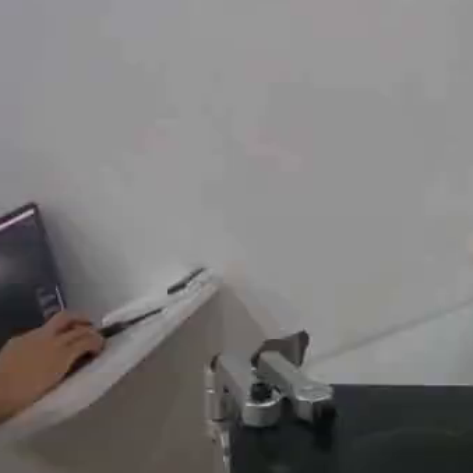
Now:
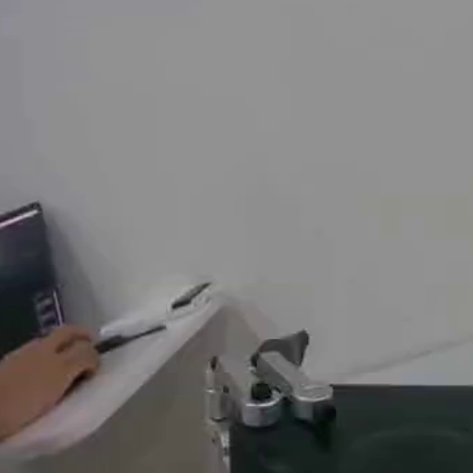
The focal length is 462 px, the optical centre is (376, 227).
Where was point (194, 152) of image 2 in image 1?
[180, 140]
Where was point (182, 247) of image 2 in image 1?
[175, 235]
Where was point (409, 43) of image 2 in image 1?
[380, 17]
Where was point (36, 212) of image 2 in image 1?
[32, 212]
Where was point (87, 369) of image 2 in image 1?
[89, 351]
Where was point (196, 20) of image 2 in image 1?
[171, 9]
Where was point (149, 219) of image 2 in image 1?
[142, 210]
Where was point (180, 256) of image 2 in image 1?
[174, 243]
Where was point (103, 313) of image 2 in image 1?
[105, 301]
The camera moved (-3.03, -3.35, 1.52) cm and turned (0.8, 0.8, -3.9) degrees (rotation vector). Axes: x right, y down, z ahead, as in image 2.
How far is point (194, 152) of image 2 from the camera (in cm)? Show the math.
Same point in image 1: (180, 140)
Lens distortion: small
With the camera's turn undone = (180, 140) rotated by (-0.8, -0.8, 3.9) degrees = (179, 133)
Disparity in y = 133 - 152 = -19 px
Pixels from centre = 133 - 227 = -94 px
Depth = (focal length * move down - pixels from centre * move ahead) / disparity = (462 * (-3.35) - (-94) * 1.52) / (-19) = (-1547.7 - (-142.88)) / (-19) = -1404.82 / (-19) = 73.9 cm
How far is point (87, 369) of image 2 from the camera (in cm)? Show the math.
Same point in image 1: (89, 351)
Lens distortion: small
With the camera's turn undone = (89, 351) rotated by (-0.8, -0.8, 3.9) degrees = (71, 339)
Disparity in y = 339 - 369 = -30 px
Pixels from centre = 339 - 227 = 112 px
Depth = (focal length * move down - pixels from centre * move ahead) / disparity = (462 * (-3.35) - 112 * 1.52) / (-30) = (-1547.7 - 170.24) / (-30) = -1717.94 / (-30) = 57.3 cm
